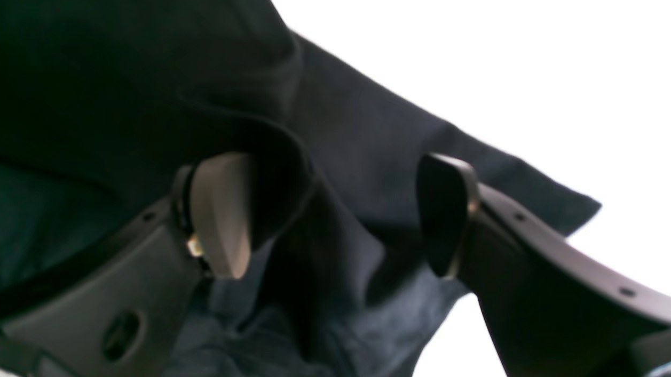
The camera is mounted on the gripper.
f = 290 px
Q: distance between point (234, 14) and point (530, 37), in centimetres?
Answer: 14
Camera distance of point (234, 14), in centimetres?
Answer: 10
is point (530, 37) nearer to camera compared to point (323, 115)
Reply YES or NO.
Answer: NO
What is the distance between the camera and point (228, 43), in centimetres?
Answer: 10
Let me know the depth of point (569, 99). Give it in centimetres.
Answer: 15
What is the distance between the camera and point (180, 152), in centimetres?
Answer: 11
